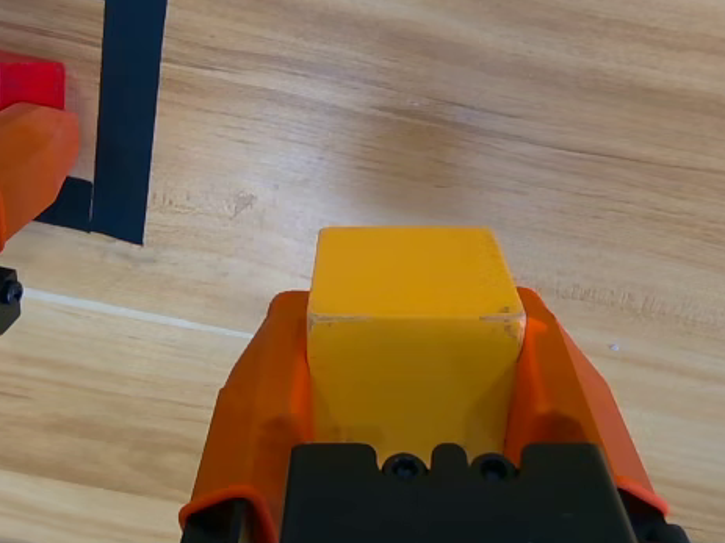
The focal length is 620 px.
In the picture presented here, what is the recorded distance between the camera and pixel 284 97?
0.692ft

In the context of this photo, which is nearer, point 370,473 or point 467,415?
point 370,473

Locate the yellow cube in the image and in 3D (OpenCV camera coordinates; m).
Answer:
(414, 326), at (0.010, 0.010, 0.117)

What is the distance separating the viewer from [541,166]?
0.21 metres

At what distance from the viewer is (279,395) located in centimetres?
11.0

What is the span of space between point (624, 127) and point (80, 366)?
0.23m

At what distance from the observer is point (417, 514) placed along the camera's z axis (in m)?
0.07

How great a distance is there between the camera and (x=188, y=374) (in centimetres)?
25.1

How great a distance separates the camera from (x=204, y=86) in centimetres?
21.1

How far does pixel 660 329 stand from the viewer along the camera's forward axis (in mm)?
236

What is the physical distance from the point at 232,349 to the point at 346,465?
0.17 m

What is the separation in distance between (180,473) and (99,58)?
0.17 metres

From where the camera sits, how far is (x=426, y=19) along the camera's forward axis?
20.0 cm

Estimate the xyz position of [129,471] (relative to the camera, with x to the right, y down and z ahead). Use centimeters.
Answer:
(-10.2, 8.8, 27.0)

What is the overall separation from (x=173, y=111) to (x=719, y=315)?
0.22 metres

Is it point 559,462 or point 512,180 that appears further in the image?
point 512,180

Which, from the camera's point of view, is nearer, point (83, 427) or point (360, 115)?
point (360, 115)

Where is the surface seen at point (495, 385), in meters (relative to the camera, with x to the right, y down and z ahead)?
(0.027, 0.023, 0.123)
